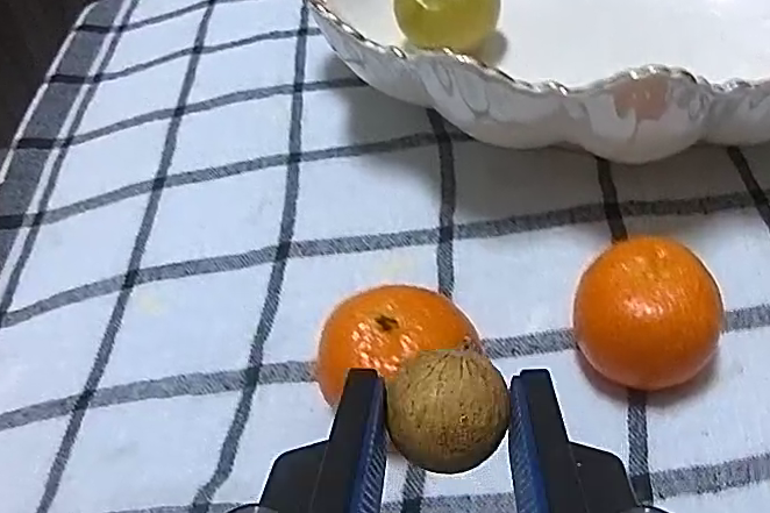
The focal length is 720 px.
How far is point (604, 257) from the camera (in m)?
0.204
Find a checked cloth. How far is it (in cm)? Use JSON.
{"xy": [177, 257], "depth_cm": 26.3}
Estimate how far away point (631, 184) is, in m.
0.269
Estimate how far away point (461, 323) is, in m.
0.200
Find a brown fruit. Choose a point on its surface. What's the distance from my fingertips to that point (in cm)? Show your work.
Where the fingertips would meet: pixel (444, 397), depth ≈ 13.1 cm
Brown fruit: pixel (447, 411), depth ≈ 11.3 cm
Forward = object depth − fingertip depth = 11.3 − 13.1 = -1.8 cm
Right of the fingertips ≈ 0.1 cm
Down from the fingertips ≈ -0.2 cm
Straight-line distance = √(forward² + right² + down²) = √((-1.8)² + 0.1² + (-0.2)²) = 1.8 cm
